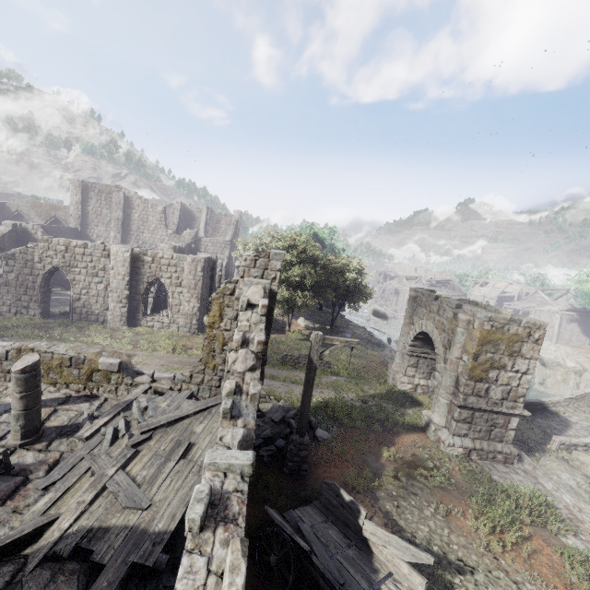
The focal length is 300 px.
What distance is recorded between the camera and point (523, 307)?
49.6 m

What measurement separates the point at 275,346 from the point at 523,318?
15.4 meters

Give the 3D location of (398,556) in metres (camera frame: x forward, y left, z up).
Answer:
(6.15, -2.16, -5.45)

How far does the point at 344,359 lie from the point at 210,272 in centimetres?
1342

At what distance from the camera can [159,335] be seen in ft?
68.3

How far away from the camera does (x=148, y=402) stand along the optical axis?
8820mm

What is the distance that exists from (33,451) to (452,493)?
12274mm

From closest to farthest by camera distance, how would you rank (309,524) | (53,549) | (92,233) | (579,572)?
(53,549), (309,524), (579,572), (92,233)

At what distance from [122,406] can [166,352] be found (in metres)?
9.86

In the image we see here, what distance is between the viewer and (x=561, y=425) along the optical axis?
17.0m

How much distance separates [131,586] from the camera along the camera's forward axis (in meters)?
4.95

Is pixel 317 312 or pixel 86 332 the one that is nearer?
pixel 86 332

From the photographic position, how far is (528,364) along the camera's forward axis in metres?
11.7

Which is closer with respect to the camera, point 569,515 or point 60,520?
point 60,520

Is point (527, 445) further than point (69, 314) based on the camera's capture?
No

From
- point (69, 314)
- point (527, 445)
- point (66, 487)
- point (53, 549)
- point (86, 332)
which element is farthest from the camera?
point (69, 314)

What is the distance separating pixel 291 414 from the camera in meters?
12.7

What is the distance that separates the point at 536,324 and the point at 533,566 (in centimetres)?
765

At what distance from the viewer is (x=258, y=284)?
8.88 m

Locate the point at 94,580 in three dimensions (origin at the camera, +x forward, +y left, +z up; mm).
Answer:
(4965, 3375, -4802)

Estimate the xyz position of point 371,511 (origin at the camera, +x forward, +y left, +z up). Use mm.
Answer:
(8594, -2242, -6298)

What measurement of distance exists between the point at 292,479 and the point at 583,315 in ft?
185

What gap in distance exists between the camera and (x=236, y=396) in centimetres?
665
